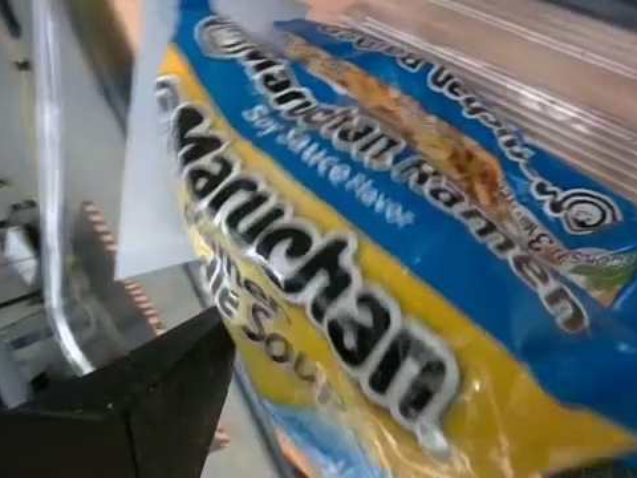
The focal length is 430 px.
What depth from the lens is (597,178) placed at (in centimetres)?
13.4

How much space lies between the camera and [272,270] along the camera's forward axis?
72mm

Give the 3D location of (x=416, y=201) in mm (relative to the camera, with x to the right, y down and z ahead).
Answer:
(17, -6, 74)

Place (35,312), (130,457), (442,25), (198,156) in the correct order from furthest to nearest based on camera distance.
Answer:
(35,312) → (442,25) → (198,156) → (130,457)

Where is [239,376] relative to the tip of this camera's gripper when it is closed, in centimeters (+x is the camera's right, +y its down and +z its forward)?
(-5.5, 5.7, 13.1)

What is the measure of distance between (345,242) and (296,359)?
0.072ft

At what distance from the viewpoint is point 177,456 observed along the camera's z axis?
2.88 inches

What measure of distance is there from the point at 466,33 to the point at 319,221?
11.1 cm

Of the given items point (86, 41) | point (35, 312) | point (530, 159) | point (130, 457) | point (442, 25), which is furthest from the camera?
point (35, 312)

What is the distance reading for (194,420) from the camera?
0.263ft

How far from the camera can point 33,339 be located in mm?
2475

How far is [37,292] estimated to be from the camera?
2.650m

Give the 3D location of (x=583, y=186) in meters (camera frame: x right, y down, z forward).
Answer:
(0.074, -0.015, 0.120)

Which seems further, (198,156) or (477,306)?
(198,156)

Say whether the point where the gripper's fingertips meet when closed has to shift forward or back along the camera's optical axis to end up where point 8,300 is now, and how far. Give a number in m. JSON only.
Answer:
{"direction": "forward", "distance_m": 2.849}

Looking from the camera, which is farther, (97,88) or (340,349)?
(97,88)

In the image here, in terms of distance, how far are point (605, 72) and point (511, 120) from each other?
1.14 inches

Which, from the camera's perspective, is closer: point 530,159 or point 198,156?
point 198,156

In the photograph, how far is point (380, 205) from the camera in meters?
0.074

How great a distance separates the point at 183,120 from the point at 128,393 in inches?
2.33

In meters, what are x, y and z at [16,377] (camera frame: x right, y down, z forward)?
(-1.547, 0.711, 2.173)

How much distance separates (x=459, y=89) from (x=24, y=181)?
3.035 meters

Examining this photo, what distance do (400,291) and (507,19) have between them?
119mm

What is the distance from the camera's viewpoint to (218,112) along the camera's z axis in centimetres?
9.4

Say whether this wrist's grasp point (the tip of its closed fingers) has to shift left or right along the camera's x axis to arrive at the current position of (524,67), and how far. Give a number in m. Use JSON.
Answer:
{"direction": "right", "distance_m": 0.056}

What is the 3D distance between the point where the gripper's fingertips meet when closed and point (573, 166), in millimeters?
89

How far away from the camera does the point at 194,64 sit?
0.331 feet
